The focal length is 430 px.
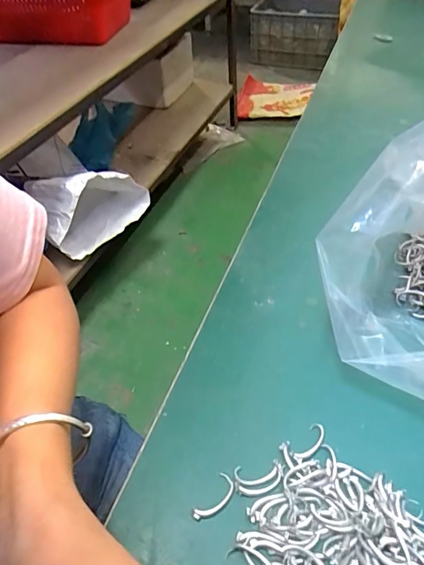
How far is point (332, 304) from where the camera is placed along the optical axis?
0.321m

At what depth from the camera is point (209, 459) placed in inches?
11.41

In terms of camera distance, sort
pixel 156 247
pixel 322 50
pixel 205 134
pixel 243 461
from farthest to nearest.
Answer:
pixel 322 50 → pixel 205 134 → pixel 156 247 → pixel 243 461

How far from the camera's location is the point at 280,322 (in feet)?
1.219

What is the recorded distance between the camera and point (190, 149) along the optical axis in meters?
1.988

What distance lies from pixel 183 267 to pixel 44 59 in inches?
31.99

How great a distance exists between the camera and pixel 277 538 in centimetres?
25.6

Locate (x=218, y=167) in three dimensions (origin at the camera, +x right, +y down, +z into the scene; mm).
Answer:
(26, -472, 1750)

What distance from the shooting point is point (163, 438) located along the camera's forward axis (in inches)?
11.79

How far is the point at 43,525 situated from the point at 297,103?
2187mm

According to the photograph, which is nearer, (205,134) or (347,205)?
(347,205)

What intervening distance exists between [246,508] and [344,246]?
18.7 centimetres

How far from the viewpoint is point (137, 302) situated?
1.330m

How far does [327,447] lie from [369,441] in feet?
0.099

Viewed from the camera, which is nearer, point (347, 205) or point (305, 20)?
point (347, 205)

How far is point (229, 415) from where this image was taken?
1.022ft

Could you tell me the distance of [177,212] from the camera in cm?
166.6

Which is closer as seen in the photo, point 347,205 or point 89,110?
point 347,205

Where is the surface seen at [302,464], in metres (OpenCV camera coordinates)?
(0.058, 0.117, 0.284)

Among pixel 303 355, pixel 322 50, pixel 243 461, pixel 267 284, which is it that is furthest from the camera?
pixel 322 50

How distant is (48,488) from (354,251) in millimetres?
243

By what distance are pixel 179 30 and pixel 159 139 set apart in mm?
381

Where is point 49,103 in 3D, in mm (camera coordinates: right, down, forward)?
(-519, -571, 1344)
